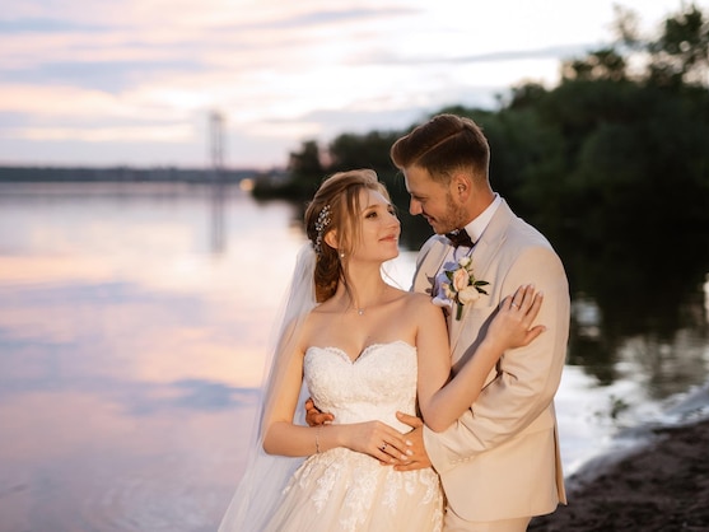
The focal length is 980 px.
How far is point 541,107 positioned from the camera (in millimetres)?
43967

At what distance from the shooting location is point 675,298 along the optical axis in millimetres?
19138

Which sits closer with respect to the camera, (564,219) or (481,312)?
(481,312)

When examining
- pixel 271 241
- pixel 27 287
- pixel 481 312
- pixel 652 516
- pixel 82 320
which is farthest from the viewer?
pixel 271 241

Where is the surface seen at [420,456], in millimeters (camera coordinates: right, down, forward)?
(236, 680, 3519)

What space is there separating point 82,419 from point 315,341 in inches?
272

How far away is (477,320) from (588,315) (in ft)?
45.6

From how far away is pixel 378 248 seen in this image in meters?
3.70

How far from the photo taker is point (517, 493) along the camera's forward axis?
3434 millimetres

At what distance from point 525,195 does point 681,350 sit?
42153 millimetres

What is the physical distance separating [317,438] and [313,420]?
4.0 inches

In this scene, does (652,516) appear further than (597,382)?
No

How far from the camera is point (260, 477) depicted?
3.98 meters

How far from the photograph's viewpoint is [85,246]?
3259cm

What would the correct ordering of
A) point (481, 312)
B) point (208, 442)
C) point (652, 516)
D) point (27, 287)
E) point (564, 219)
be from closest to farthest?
1. point (481, 312)
2. point (652, 516)
3. point (208, 442)
4. point (27, 287)
5. point (564, 219)

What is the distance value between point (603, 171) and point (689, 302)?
75.2 feet

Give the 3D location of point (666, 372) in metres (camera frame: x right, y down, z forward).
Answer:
(3.77, 1.29, 11.93)

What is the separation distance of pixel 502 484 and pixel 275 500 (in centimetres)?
93

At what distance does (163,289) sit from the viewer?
20.6 metres

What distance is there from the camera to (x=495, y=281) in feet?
11.4

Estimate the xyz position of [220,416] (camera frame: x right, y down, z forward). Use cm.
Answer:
(-136, 154, 1003)

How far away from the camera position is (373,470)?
3.60 metres

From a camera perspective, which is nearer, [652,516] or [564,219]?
[652,516]
